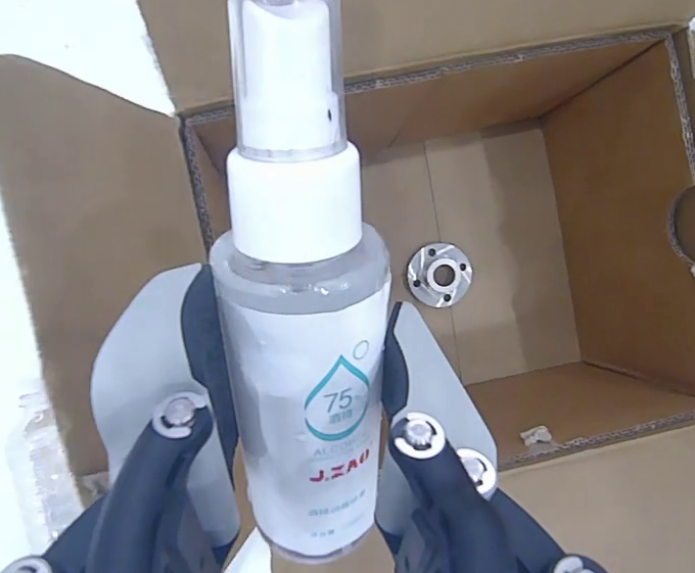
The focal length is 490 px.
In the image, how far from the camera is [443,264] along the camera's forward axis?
1.382 ft

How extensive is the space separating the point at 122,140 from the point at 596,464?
311mm

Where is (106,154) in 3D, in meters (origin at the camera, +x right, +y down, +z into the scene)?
(-0.103, -0.057, 0.204)

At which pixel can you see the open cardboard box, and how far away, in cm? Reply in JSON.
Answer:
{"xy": [623, 233], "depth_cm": 37.6}

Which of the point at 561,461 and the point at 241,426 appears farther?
the point at 561,461

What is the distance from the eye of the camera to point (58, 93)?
0.586 ft

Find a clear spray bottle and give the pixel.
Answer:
(293, 180)

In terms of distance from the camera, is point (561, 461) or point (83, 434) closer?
point (83, 434)

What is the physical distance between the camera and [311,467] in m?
0.120

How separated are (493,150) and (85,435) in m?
0.395

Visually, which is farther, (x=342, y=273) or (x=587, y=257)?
(x=587, y=257)

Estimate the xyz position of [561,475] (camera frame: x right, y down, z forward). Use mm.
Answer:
(125, 110, 285)

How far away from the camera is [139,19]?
375 mm

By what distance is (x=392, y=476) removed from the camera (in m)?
0.090

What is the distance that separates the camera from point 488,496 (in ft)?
0.278

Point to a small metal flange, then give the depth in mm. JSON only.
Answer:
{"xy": [439, 272], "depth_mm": 434}

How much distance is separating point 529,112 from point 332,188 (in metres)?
0.377

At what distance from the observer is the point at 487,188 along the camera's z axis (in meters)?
0.446

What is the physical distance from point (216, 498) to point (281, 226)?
0.180 feet

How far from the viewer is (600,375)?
41.3 centimetres
